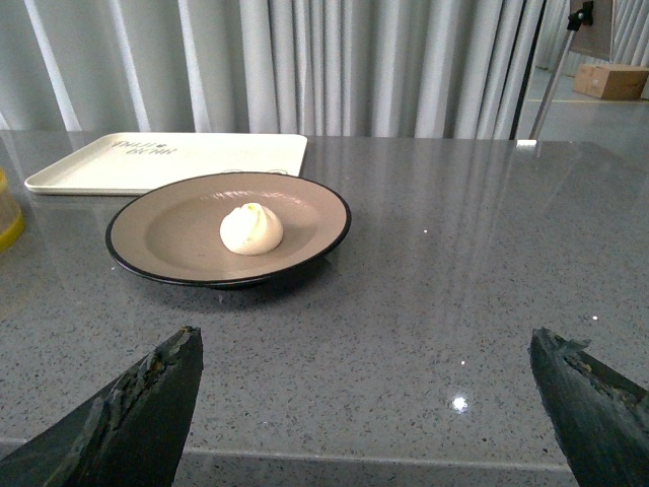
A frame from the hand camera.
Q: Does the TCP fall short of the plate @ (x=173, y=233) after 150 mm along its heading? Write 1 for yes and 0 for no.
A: 1
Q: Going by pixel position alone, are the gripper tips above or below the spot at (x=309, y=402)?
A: In the camera image, the gripper tips are above the spot at (x=309, y=402).
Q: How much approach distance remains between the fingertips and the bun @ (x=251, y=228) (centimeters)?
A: That'd be 24.2 cm.
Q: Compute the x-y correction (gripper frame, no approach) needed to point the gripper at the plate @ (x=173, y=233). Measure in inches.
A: Go 6.1 in left and 4.5 in down.
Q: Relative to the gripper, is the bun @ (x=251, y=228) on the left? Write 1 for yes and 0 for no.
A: 1
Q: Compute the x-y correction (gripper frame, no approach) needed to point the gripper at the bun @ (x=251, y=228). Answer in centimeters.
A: It's 7.3 cm left and 9.4 cm down in the gripper's frame.
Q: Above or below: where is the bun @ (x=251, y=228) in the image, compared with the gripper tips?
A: The bun @ (x=251, y=228) appears above the gripper tips in the image.
